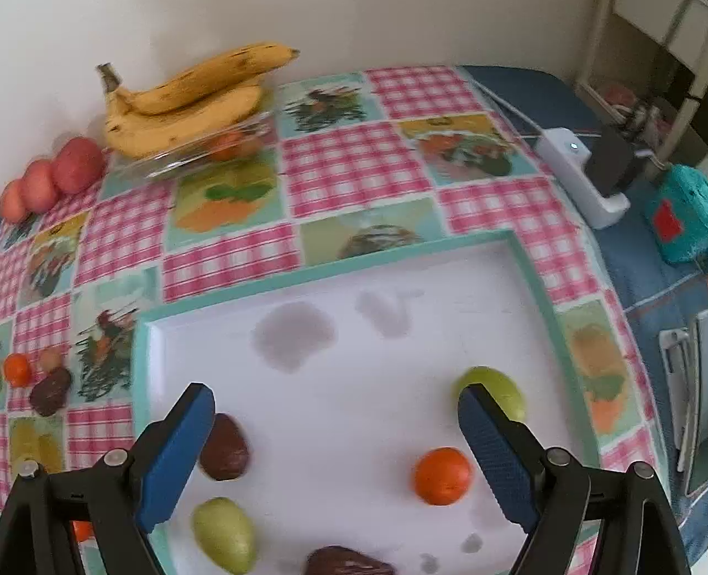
- Could you check which is nearer to the camera, the spot at x=387, y=93 or the spot at x=113, y=107?
[A] the spot at x=113, y=107 [B] the spot at x=387, y=93
- A
- distance from camera to the spot at x=325, y=193?
[A] 32.0 in [B] 54.3 in [C] 11.1 in [D] 18.8 in
- C
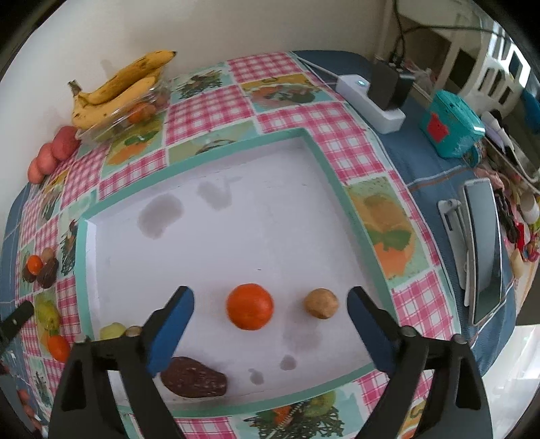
- Could you check which is nearer to the camera, the spot at x=347, y=328 or the spot at x=168, y=107?
[A] the spot at x=168, y=107 [B] the spot at x=347, y=328
- B
- distance from camera to the spot at x=133, y=138?
[A] 13.9 in [B] 9.8 in [C] 6.9 in [D] 19.8 in
- B
